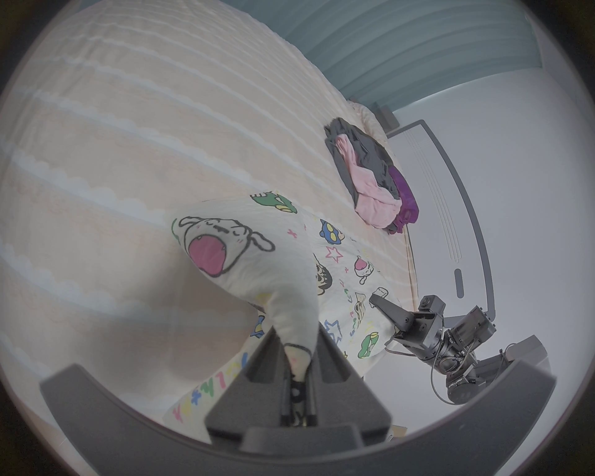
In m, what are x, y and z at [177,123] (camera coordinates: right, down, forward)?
(-0.132, -0.126, 0.127)

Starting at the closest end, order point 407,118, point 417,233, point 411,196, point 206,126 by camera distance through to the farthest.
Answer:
point 206,126, point 411,196, point 417,233, point 407,118

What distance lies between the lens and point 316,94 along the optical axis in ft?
1.53

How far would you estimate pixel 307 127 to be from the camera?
32.9 centimetres

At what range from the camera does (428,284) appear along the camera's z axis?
724 mm

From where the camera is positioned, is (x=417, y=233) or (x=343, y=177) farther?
(x=417, y=233)

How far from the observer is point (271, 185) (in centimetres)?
20.8

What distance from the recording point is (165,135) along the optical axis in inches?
4.64

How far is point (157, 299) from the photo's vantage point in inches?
3.74

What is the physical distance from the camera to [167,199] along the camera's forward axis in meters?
0.12

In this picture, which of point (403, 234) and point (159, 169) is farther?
point (403, 234)

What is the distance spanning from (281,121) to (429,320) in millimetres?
404

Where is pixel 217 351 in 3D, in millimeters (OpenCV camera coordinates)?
(-70, 99, 114)

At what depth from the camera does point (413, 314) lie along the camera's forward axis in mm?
196

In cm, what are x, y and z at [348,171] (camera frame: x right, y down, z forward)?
(13.1, -17.0, 38.1)

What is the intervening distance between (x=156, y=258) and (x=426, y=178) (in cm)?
131.4

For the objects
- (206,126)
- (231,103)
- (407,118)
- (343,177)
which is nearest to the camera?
(206,126)

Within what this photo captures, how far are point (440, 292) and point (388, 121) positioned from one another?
4.605 feet

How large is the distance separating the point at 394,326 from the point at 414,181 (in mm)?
1114

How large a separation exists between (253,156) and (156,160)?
0.385ft

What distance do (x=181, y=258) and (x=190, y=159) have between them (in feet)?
0.33

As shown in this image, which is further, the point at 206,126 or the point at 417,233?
the point at 417,233

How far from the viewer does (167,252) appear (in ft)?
0.36
